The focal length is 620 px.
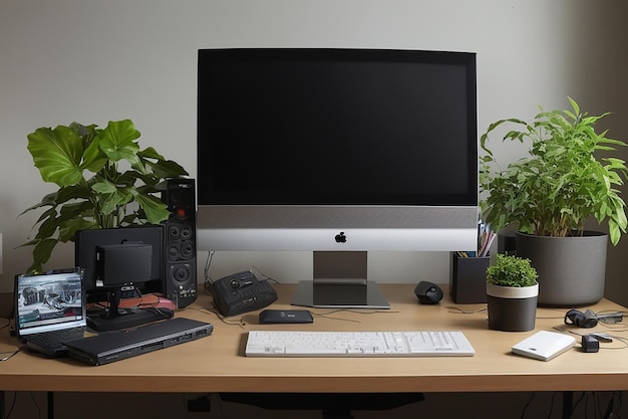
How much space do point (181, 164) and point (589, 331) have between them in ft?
4.09

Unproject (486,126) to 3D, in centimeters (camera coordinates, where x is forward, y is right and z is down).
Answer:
(197, 55, -26)

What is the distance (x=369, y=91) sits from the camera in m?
1.60

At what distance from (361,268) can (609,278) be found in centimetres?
88

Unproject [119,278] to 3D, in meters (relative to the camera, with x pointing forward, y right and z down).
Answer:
(1.43, -0.45, 0.16)

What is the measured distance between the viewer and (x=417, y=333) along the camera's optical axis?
1.32m

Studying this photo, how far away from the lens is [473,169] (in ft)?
5.29

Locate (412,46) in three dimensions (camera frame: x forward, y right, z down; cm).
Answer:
(194, 31, -51)

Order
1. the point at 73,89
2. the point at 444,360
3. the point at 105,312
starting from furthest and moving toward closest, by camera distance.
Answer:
the point at 73,89 > the point at 105,312 > the point at 444,360

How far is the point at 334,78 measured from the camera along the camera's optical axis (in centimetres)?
160

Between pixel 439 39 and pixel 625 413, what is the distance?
4.47 ft

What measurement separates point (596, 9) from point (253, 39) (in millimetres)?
1078

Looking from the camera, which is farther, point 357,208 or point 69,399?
point 69,399

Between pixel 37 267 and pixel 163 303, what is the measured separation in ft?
1.16

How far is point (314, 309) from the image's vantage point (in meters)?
1.57

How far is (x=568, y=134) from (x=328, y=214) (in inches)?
25.5

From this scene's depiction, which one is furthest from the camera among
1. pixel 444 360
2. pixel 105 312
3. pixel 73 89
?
pixel 73 89

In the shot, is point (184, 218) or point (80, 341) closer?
point (80, 341)

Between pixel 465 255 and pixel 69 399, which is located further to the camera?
pixel 69 399

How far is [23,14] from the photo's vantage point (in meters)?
1.88

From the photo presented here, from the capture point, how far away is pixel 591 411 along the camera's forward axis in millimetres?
2053

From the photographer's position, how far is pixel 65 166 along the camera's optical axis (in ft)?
4.87

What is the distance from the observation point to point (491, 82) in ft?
6.43
